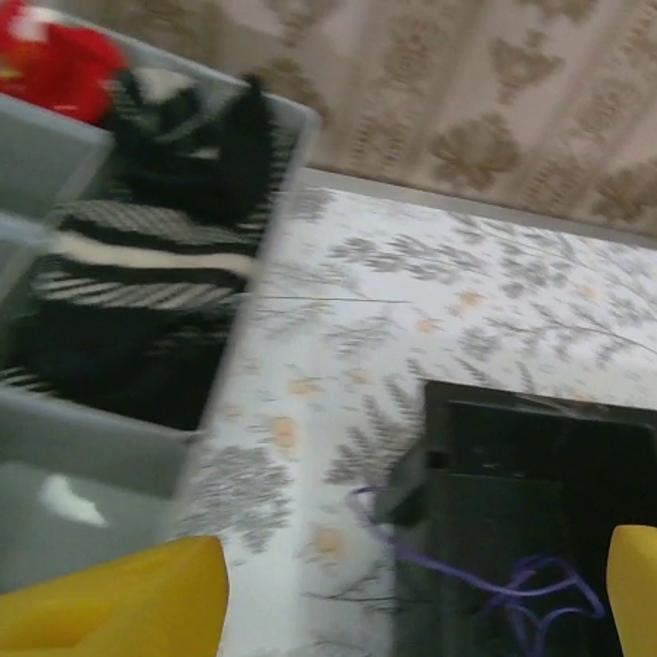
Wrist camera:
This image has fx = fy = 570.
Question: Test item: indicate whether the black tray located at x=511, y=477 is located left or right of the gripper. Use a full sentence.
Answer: In the photo, the black tray located at x=511, y=477 is found to the right of the gripper.

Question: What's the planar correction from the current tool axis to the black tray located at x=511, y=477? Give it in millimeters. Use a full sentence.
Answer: The sideways and vertical offset from the gripper's axis to the black tray located at x=511, y=477 is 54 millimeters to the right and 121 millimeters down.

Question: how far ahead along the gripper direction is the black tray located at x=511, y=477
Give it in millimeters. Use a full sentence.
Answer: The fingertips would come level with the black tray located at x=511, y=477 after a forward move of 173 millimeters.

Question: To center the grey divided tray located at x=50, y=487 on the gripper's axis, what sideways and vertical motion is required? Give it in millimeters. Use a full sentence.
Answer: To line the gripper up with the grey divided tray located at x=50, y=487 in its own frame, it should move 149 millimeters to the left and 82 millimeters down.

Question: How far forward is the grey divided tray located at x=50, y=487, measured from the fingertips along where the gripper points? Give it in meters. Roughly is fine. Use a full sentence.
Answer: Only counting the approach direction, the grey divided tray located at x=50, y=487 is forward of the fingertip plane by 0.12 meters.

